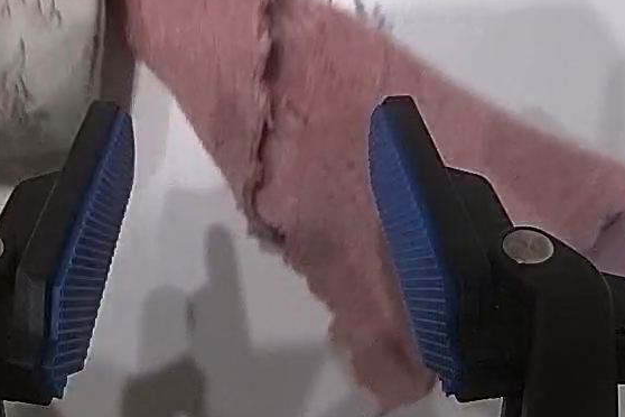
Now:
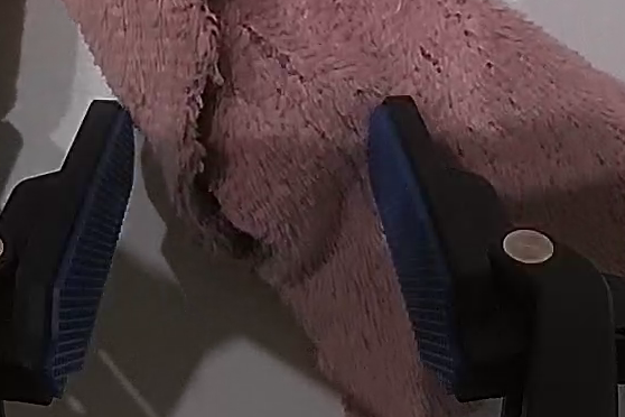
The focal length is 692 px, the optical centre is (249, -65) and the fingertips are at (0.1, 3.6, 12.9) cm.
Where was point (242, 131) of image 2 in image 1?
[281, 168]
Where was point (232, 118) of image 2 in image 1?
[275, 158]
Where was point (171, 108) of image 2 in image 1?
[238, 149]
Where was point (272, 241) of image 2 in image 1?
[304, 252]
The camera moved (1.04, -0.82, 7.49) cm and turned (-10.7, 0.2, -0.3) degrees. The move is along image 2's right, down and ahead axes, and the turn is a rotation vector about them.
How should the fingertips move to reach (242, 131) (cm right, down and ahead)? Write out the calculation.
Same point in image 1: (281, 168)
Lens distortion: small
Without the rotation = (281, 168) rotated by (10.7, -0.2, 0.3) degrees = (276, 31)
Disparity in y = 31 - 131 = -100 px
Pixels from centre = 31 - (-65) = 96 px
Depth = (focal length * move down - pixels from centre * move ahead) / disparity = (692 * (-0.82) - 96 * 7.49) / (-100) = (-567.44 - 719.04) / (-100) = -1286.48 / (-100) = 12.9 cm
Right of the camera = (x - centre x) * depth / focal length = (242 - 249) * 12.9 / 692 = -0.1 cm
Down from the camera = (y - centre y) * depth / focal length = (131 - (-65)) * 12.9 / 692 = 3.7 cm
From the fingertips = (right, down, depth) - fingertips = (-0.1, 3.7, 12.9) - (0.1, 3.6, 12.9) = (-0.2, 0.1, 0.0) cm
Between the fingers? yes
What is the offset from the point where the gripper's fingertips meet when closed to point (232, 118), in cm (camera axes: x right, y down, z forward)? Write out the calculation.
Same point in image 1: (275, 158)
Lens distortion: small
Without the rotation = (275, 158) rotated by (10.7, -0.2, 0.3) degrees = (271, 22)
Disparity in y = 22 - 118 = -96 px
Pixels from centre = 22 - (-65) = 87 px
Depth = (focal length * move down - pixels from centre * move ahead) / disparity = (692 * (-0.82) - 87 * 7.49) / (-96) = (-567.44 - 651.63) / (-96) = -1219.07 / (-96) = 12.7 cm
Right of the camera = (x - centre x) * depth / focal length = (232 - 249) * 12.7 / 692 = -0.3 cm
Down from the camera = (y - centre y) * depth / focal length = (118 - (-65)) * 12.7 / 692 = 3.4 cm
From the fingertips = (right, down, depth) - fingertips = (-0.3, 3.4, 12.7) - (0.1, 3.6, 12.9) = (-0.4, -0.2, -0.2) cm
Between the fingers? yes
